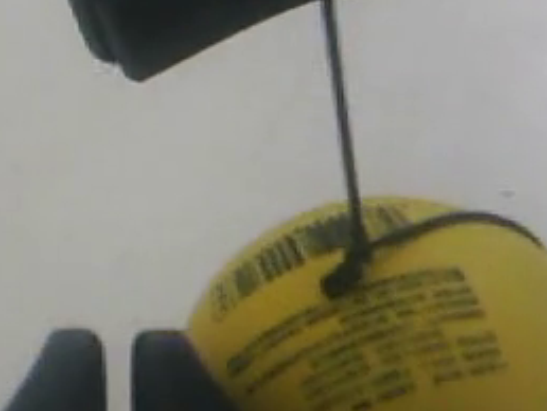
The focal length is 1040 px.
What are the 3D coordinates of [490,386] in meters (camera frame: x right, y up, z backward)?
(0.021, -0.018, -0.110)

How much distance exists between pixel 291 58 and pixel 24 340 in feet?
0.641

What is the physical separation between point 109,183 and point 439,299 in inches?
13.60

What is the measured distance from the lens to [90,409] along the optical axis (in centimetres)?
9.7

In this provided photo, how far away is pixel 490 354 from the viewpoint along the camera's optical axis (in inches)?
4.38

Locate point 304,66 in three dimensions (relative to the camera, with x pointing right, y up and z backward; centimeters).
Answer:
(1.4, 6.5, -49.4)

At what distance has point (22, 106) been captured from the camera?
502 mm

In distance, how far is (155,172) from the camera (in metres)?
0.449

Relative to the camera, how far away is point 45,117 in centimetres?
49.1

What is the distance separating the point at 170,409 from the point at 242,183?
0.343 metres

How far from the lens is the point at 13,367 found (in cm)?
37.7

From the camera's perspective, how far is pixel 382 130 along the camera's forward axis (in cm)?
45.2

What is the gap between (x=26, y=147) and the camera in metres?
0.476

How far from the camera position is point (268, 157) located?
447 mm

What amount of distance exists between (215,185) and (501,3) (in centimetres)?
17.3

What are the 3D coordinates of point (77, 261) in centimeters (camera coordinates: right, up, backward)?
(-7.8, -2.3, -41.4)
